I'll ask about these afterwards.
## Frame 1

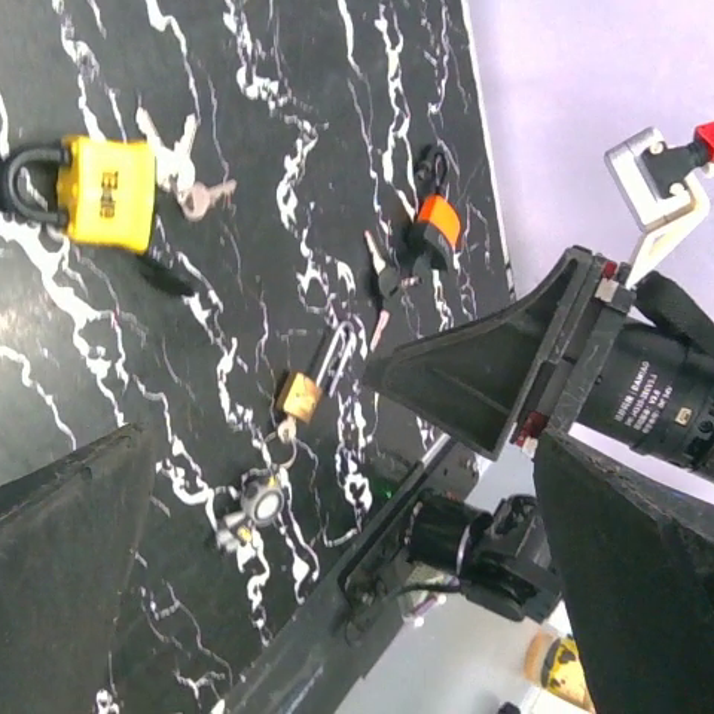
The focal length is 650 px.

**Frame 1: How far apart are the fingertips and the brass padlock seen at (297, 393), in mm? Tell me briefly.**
My estimate: 272mm.

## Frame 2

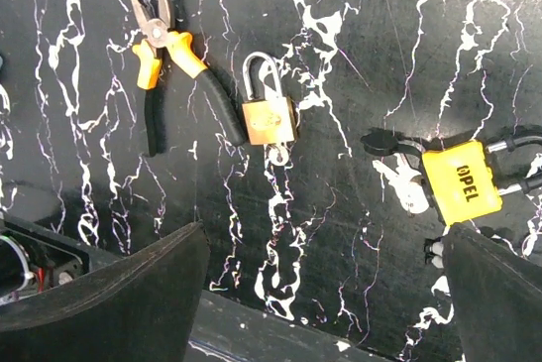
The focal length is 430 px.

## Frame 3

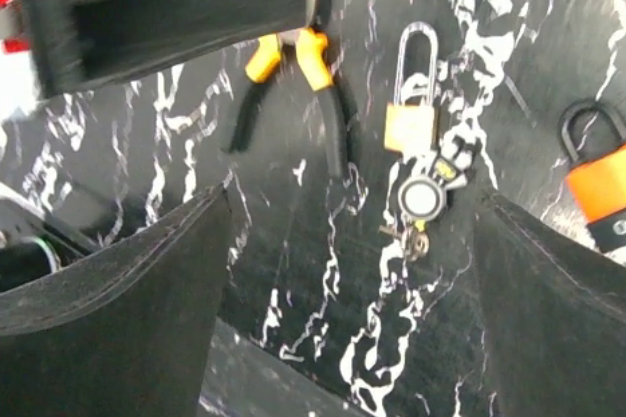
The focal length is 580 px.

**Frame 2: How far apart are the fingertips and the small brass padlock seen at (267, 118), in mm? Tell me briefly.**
My estimate: 172mm.

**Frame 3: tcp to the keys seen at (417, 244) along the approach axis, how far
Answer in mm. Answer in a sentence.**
That'd be 85mm.

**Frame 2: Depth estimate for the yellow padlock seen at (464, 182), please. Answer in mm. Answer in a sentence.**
I'd estimate 253mm.

